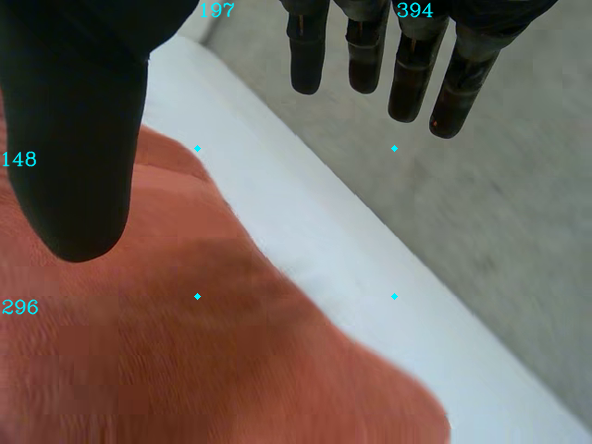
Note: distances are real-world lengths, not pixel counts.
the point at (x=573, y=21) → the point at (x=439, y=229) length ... 34.2 cm
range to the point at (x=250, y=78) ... 81.1 cm
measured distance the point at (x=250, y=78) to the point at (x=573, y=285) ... 70.7 cm
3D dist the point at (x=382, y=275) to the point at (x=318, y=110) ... 38.2 cm
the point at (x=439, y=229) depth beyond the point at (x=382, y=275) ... 13.0 cm
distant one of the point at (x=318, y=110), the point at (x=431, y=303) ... the point at (x=318, y=110)
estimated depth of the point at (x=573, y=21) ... 49.9 cm
